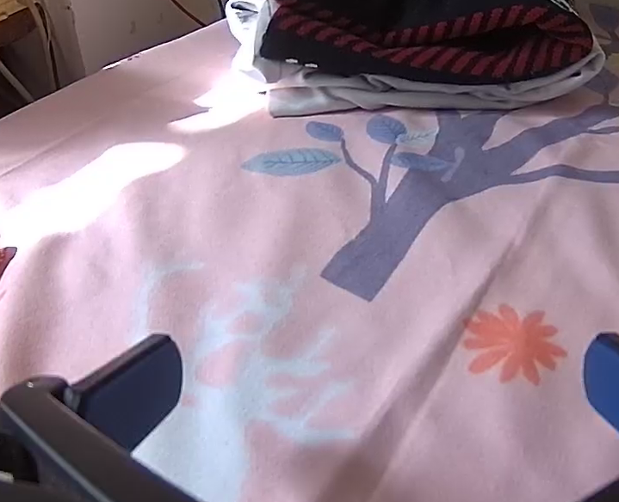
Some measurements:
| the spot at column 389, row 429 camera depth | 7.0 inches |
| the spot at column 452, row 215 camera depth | 9.9 inches |
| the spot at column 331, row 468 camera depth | 6.7 inches |
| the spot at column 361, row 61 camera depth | 12.3 inches |
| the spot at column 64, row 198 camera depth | 11.7 inches |
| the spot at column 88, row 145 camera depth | 13.3 inches |
